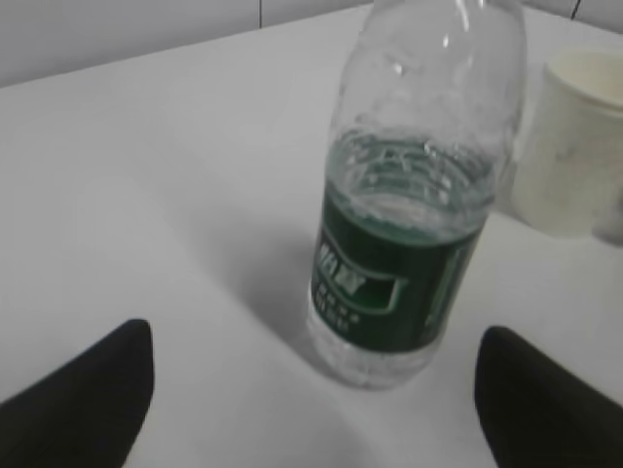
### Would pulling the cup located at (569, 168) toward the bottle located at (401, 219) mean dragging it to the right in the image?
no

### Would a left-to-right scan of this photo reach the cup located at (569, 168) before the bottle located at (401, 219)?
no

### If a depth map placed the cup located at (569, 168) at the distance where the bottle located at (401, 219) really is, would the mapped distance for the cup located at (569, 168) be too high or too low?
too low

